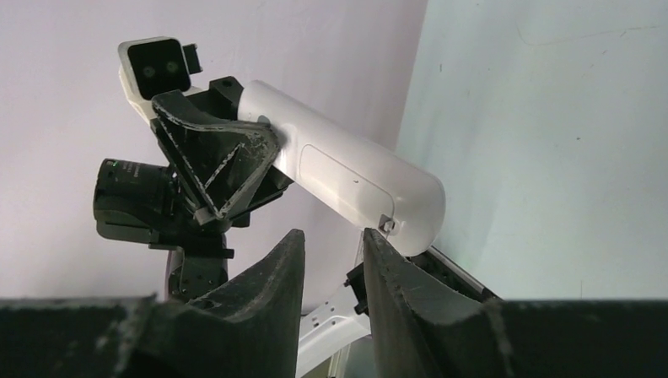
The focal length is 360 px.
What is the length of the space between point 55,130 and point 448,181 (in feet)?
2.052

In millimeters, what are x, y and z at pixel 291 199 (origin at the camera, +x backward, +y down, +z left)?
(-743, 22, 87)

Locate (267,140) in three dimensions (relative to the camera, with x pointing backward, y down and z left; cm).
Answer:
(-19.5, -2.6, 3.5)

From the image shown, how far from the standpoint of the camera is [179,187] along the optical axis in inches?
12.67

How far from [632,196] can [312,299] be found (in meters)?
0.654

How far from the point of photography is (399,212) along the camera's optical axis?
0.158m

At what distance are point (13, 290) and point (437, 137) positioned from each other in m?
0.774

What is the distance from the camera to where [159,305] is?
1.34 inches

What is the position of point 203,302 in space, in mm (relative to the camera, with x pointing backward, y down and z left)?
(-75, 24, 27)

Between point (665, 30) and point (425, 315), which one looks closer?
point (425, 315)

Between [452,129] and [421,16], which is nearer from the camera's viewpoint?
[452,129]

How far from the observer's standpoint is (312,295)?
32.78 inches

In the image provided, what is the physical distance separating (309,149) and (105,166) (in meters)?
0.217

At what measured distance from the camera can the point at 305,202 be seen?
75.5 centimetres

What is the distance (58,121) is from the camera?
1.883ft

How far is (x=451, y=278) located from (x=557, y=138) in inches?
9.19

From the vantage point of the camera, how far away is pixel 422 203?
0.513ft

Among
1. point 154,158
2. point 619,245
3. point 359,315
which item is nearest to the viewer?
point 619,245

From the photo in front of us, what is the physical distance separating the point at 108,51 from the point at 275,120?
0.519m

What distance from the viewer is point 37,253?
62.0cm

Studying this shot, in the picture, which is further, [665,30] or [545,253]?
[545,253]

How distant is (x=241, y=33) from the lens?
621 mm

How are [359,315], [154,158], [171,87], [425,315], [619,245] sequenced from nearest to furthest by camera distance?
[425,315] → [171,87] → [619,245] → [359,315] → [154,158]
